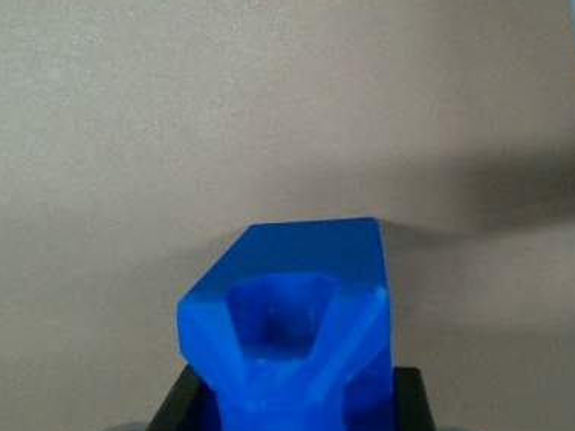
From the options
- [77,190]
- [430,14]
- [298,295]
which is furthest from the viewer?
[77,190]

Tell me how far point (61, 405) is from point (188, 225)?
8.3cm

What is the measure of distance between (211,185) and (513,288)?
0.359 ft

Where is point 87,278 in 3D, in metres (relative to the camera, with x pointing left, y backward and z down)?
(0.070, -0.218, 0.022)

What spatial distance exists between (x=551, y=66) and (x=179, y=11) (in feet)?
0.41

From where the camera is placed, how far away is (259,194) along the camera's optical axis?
20.4cm

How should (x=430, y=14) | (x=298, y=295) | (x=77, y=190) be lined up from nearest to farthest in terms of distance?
(x=298, y=295), (x=430, y=14), (x=77, y=190)

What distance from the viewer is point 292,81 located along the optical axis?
0.20 metres

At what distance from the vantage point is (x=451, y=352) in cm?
20.5

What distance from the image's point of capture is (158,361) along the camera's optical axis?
0.721ft

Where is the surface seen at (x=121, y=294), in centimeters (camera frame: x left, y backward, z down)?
(5.8, -21.7, 2.8)

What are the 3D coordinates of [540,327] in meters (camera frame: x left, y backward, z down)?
(-0.088, -0.199, 0.039)

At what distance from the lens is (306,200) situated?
0.664ft

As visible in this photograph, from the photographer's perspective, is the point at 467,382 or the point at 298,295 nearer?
the point at 298,295

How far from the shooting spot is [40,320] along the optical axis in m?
0.22

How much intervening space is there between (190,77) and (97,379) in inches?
4.50

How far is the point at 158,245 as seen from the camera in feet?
0.70

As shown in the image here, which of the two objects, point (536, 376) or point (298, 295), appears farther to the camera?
point (536, 376)

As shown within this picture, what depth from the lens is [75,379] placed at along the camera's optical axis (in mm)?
225

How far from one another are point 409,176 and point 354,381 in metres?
0.09

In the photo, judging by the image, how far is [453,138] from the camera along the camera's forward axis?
19.2cm

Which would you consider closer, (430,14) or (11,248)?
(430,14)
